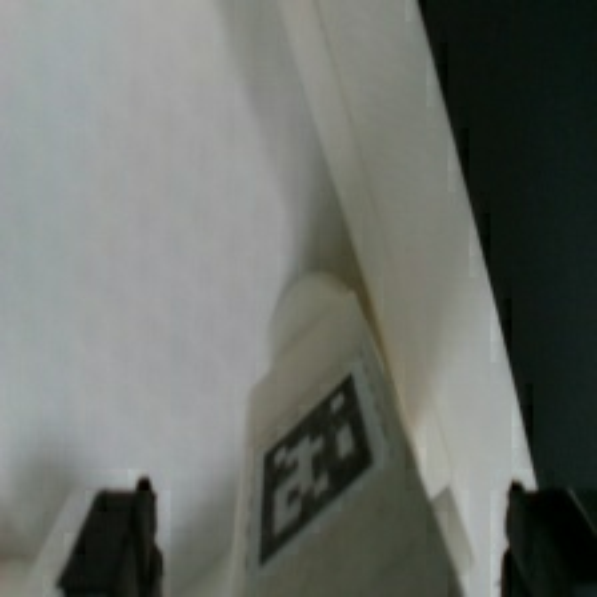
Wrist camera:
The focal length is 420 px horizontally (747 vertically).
Give the depth of pixel column 443, row 235 relative to the camera. No need to be exact.
4 inches.

Give the depth of the leg at column 334, row 441 relative to the camera. No need to be exact.
3 inches.

Give the depth of pixel column 195, row 451 relative to the camera. No need to be exact.
5 inches.

Give the depth of pixel column 483, row 518 relative to the camera. No need to be exact.
5 inches.

Give the depth of pixel column 110, row 305 relative to the camera. No need to be exact.
5 inches.

Give the depth of pixel column 198, row 569 relative to the camera. No need to be exact.
6 inches.

What distance is pixel column 446, row 137 from the camera at? No need to be exact.
4 inches.

For the log: distance between pixel column 110, row 305 and the leg at column 334, row 441? No need to be exact.
3 inches.

